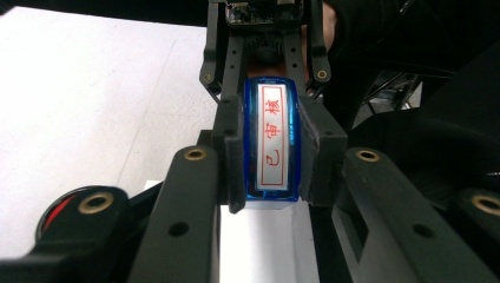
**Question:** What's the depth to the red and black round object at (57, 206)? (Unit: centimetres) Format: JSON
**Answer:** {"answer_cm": 23}

